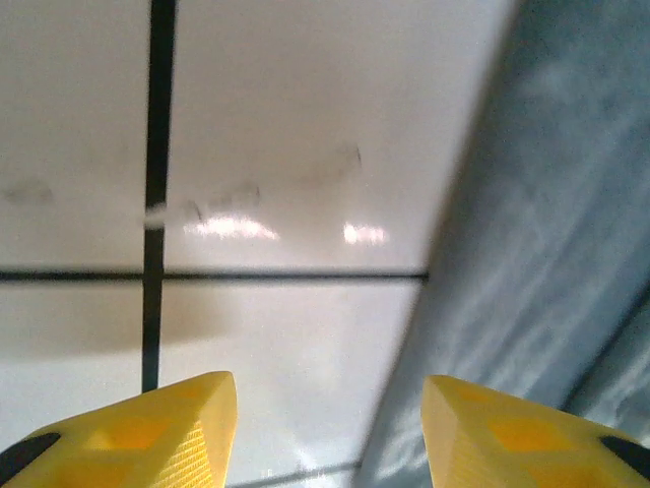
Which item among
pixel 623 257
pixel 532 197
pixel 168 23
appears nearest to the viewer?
pixel 168 23

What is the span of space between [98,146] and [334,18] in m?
0.047

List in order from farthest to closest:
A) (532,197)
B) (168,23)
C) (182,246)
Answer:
(532,197), (182,246), (168,23)

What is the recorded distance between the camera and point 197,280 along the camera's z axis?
0.302ft

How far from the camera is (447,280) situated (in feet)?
0.385

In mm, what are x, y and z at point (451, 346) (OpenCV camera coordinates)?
(44, 34, 138)

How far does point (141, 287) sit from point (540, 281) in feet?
0.401

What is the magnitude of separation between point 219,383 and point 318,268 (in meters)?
0.036

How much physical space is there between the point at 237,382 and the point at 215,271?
0.135 ft

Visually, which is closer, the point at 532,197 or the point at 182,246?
the point at 182,246

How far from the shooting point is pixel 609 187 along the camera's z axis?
0.115 metres

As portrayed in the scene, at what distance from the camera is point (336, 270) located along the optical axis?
0.342 feet

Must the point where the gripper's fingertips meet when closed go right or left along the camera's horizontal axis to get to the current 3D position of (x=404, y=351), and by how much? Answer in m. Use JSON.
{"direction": "right", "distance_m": 0.026}

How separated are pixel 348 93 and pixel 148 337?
7.3cm

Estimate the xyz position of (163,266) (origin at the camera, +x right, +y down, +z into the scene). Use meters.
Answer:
(-0.035, 0.004, 0.087)

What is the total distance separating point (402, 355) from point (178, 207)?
89 mm

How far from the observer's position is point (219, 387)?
0.270ft

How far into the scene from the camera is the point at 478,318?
0.443ft

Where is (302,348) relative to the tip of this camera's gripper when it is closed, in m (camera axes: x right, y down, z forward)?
(-0.007, -0.005, 0.023)

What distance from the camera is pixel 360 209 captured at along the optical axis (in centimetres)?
9.6

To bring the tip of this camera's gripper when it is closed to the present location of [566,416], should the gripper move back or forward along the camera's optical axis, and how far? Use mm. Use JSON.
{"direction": "back", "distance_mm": 23}

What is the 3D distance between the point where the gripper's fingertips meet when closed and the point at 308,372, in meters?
0.031

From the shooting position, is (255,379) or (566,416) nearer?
(566,416)

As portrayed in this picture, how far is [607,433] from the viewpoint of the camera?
65 millimetres

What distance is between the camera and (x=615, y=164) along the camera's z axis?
110 millimetres

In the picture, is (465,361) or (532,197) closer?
(532,197)

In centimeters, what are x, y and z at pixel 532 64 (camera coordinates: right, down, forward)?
(4.4, -3.8, 8.3)
